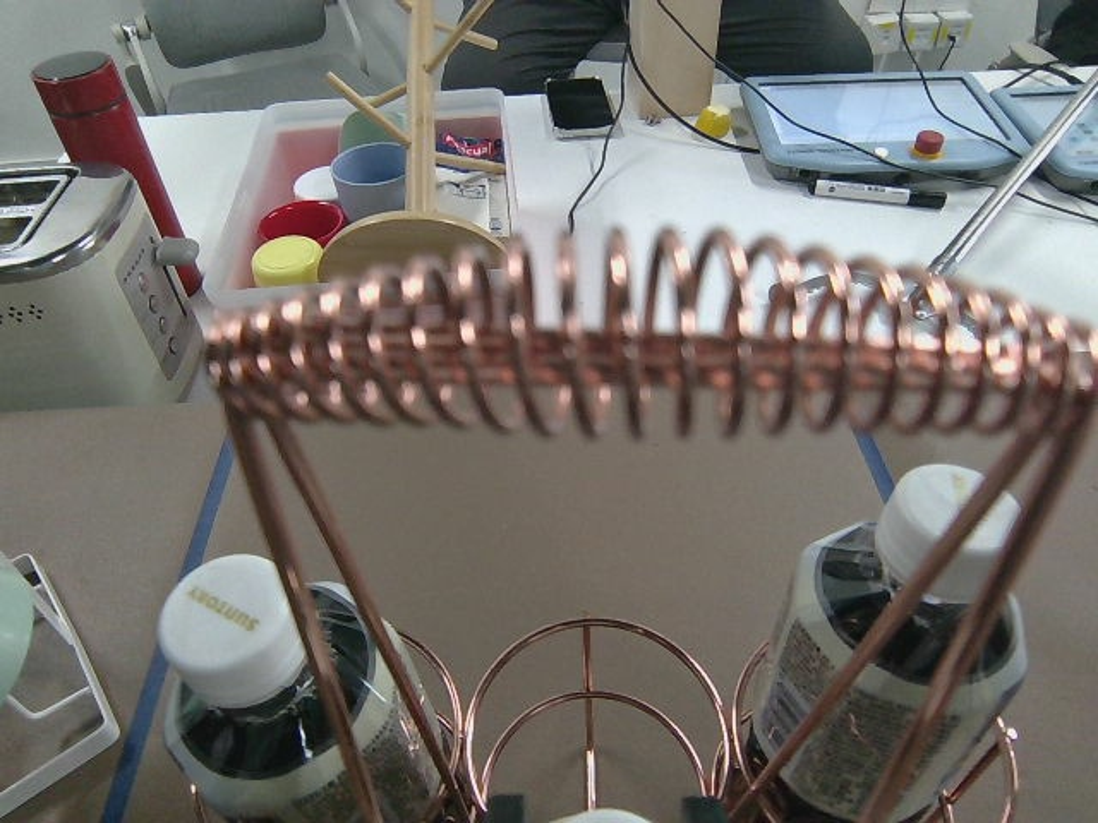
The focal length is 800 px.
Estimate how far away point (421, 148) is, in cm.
67.3
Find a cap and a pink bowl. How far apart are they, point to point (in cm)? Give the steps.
Cap: at (227, 633), depth ≈ 17.4 cm
Pink bowl: at (314, 218), depth ≈ 71.9 cm
Difference in the image plane ≈ 26.6 cm
Depth difference = 71.9 - 17.4 = 54.5 cm
Straight-line distance = sqrt(difference in the image plane^2 + depth difference^2) = sqrt(26.6^2 + 54.5^2) = 60.6 cm
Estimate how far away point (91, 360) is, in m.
0.57
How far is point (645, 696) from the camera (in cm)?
38.5
